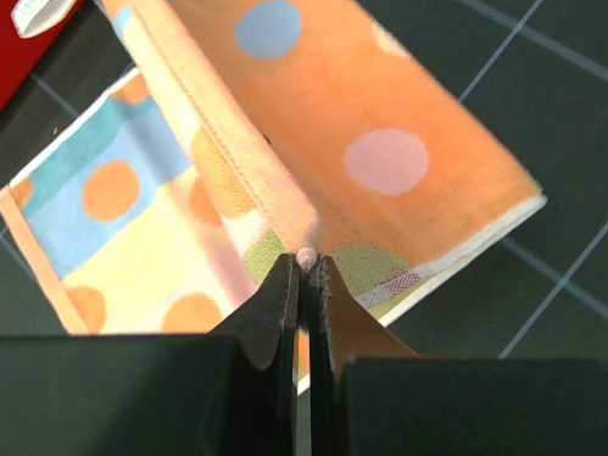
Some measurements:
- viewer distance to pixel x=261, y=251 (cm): 16.9
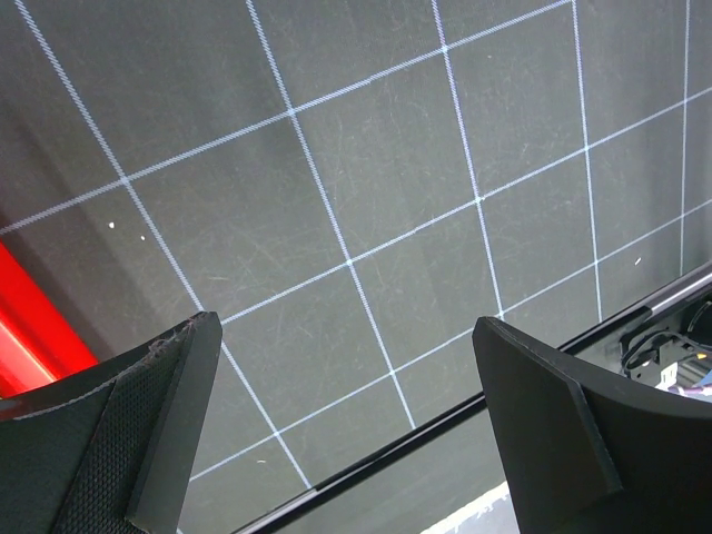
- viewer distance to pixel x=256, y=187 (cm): 27.3
